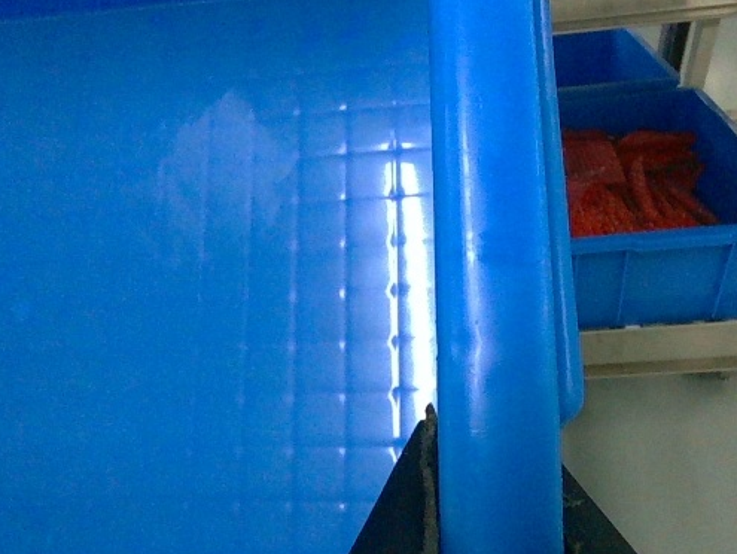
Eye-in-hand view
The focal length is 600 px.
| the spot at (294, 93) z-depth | 279 millimeters |
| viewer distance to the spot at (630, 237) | 745 millimeters |
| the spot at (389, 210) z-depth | 253 millimeters |
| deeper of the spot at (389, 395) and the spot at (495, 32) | The spot at (389, 395) |
